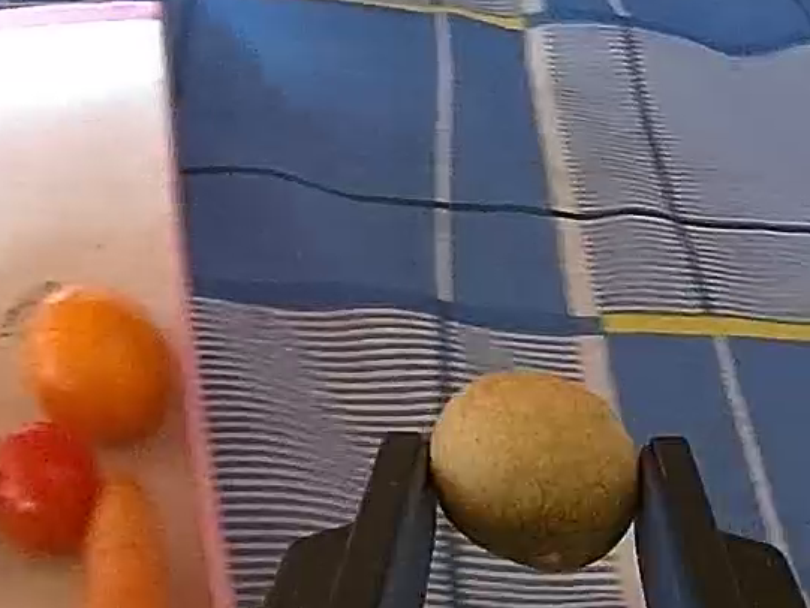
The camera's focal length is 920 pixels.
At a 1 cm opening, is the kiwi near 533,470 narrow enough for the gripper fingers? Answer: no
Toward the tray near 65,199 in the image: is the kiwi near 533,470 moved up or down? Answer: up
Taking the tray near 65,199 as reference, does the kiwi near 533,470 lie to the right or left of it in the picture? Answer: right
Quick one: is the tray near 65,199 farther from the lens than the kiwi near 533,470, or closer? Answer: farther
